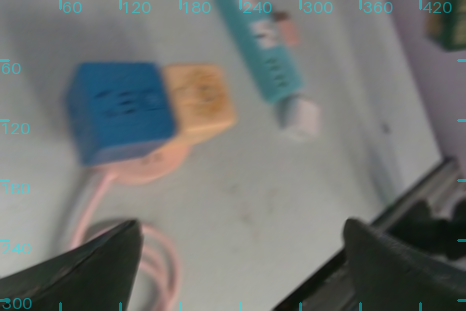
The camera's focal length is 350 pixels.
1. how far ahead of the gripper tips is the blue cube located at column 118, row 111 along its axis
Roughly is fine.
4 inches
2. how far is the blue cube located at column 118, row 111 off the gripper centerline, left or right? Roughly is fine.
left: 3 inches
